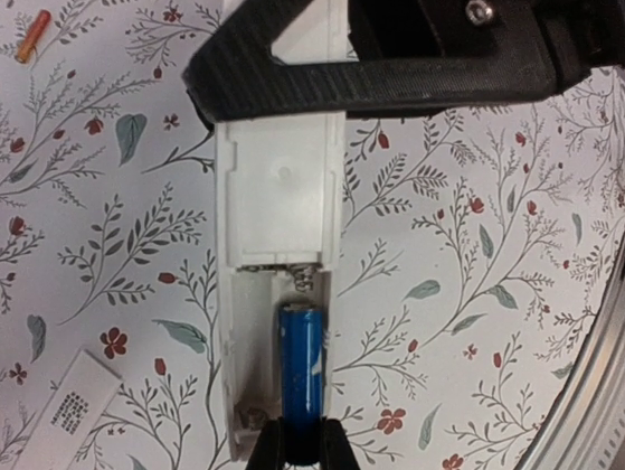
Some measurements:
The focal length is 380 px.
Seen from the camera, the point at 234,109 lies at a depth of 2.8 inches.
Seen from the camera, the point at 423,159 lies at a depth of 9.7 inches.
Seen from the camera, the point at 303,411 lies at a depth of 3.5 inches.
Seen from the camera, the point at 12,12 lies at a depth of 7.8 inches.
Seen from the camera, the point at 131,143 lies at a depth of 8.1 inches.
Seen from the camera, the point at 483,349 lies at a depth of 9.2 inches.
